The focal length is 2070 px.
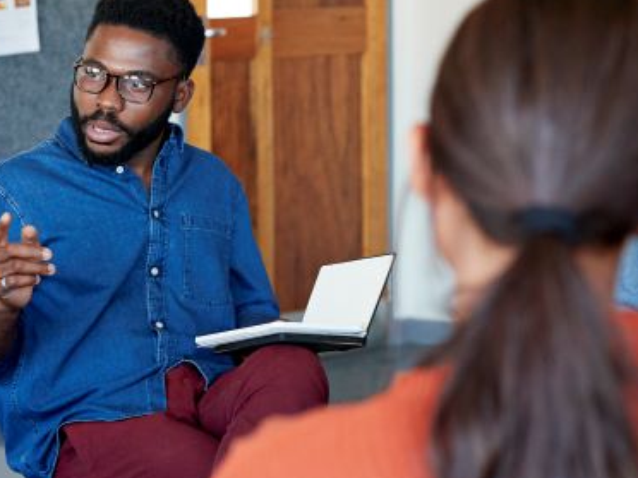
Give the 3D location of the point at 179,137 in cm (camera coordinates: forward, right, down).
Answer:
(305, -21, -15)

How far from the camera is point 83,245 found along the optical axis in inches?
115

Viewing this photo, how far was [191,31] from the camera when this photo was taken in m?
3.00

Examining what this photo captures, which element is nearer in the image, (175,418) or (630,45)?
(630,45)

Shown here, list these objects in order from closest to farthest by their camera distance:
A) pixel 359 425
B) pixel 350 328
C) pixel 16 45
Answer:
pixel 359 425
pixel 350 328
pixel 16 45

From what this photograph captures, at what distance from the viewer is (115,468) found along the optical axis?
277 cm

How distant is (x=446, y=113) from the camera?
4.11ft

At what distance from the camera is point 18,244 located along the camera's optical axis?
8.82 feet

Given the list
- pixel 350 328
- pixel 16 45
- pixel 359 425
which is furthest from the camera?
pixel 16 45

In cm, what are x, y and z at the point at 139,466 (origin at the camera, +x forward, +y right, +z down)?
(276, -24, 30)

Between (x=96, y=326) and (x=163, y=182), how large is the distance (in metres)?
0.23

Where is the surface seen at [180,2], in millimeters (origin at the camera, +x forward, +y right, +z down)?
(3055, -203, -348)

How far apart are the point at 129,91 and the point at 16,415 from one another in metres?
0.48

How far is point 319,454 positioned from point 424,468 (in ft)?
0.20

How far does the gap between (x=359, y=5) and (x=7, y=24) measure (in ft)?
4.75

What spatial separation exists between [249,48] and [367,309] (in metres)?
3.42

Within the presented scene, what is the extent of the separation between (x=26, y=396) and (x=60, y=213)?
266mm

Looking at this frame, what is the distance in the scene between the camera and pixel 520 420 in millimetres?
1175

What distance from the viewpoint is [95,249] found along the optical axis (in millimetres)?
2929

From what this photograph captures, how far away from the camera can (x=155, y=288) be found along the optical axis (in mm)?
2978

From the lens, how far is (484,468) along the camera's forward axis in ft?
3.84

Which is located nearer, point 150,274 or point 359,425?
point 359,425
